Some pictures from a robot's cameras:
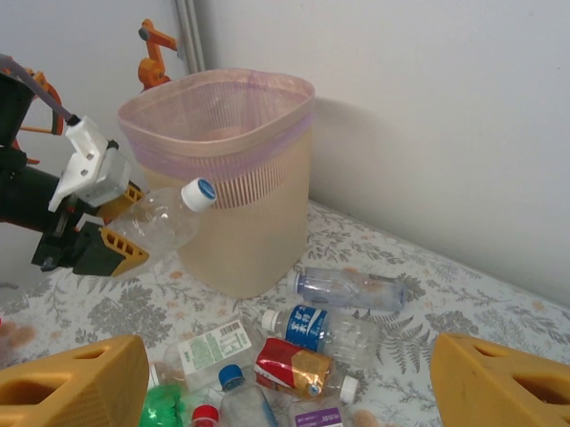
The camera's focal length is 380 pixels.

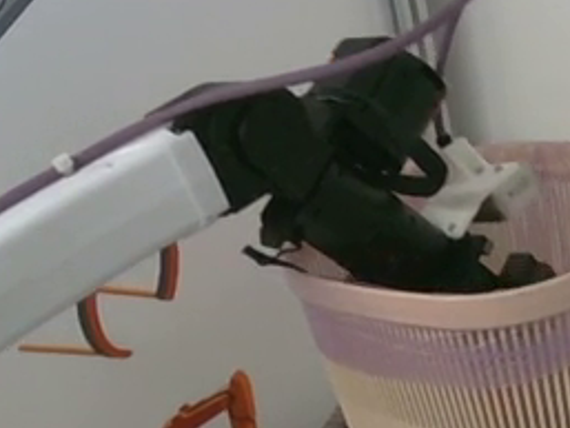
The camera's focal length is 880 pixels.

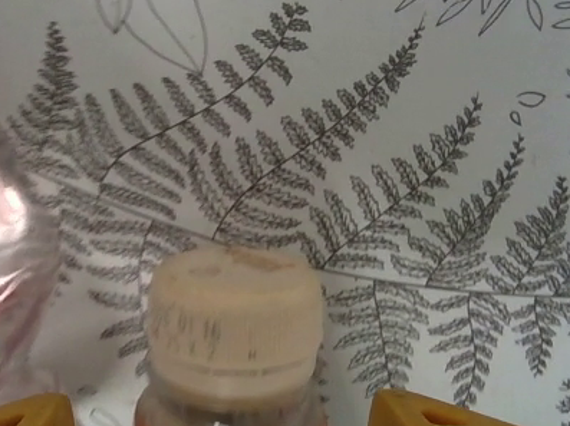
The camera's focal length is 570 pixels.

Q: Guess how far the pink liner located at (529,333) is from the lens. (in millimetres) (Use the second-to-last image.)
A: Roughly 458 millimetres.
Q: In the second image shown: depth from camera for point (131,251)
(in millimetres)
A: Roughly 457 millimetres.
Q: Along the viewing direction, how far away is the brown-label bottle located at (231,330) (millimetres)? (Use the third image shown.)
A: Roughly 91 millimetres.
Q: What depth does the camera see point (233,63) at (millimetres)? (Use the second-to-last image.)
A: Roughly 843 millimetres.
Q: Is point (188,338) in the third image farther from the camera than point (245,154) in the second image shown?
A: No.
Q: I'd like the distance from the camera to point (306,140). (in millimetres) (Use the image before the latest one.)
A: Roughly 483 millimetres.
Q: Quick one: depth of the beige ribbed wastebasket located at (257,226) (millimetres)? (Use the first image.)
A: Roughly 540 millimetres.
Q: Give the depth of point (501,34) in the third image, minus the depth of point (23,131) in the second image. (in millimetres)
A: -653 millimetres.
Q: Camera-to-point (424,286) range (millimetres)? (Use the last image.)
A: Roughly 127 millimetres.
